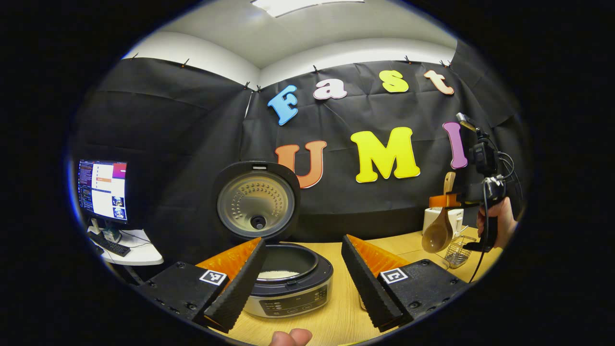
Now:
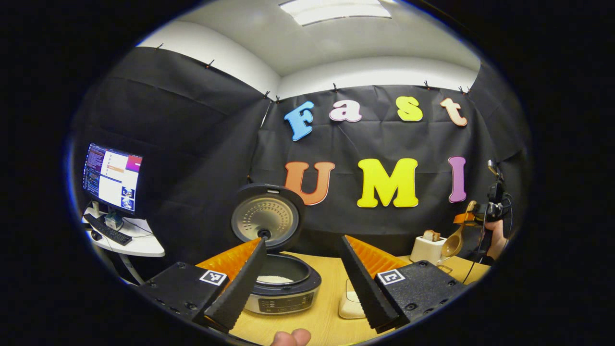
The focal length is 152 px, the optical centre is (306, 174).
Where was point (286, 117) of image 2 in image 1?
[269, 103]
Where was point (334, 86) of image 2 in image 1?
[315, 68]
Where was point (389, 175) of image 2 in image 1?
[385, 145]
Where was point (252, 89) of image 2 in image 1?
[231, 81]
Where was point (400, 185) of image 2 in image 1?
[398, 155]
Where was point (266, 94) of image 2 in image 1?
[246, 85]
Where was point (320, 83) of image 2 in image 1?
[300, 68]
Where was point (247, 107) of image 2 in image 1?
[228, 100]
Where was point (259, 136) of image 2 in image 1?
[244, 126]
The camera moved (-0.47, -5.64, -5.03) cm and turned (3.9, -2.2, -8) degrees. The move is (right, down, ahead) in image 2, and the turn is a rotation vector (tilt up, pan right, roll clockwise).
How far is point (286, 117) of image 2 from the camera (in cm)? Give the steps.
Match in image 1: (269, 103)
Lens distortion: too large to triangulate
Depth by eye ≈ 112.6 cm
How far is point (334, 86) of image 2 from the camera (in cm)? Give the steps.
Match in image 1: (315, 68)
Lens distortion: too large to triangulate
Depth by eye ≈ 101.9 cm
